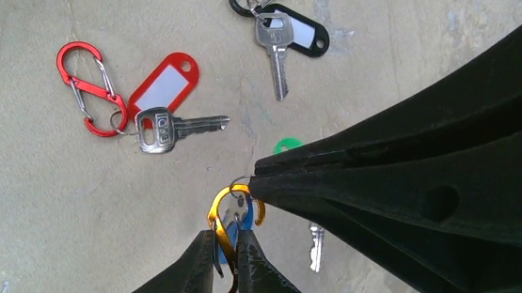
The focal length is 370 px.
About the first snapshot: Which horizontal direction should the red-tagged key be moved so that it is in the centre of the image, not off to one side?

right

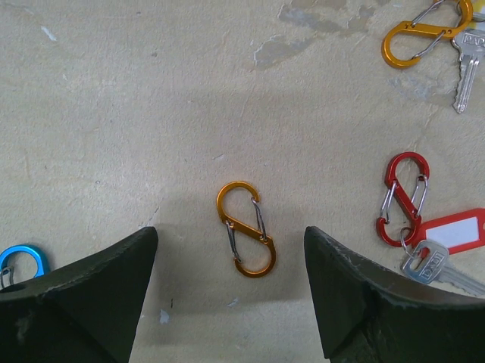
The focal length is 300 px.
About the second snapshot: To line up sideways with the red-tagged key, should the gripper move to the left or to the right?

right

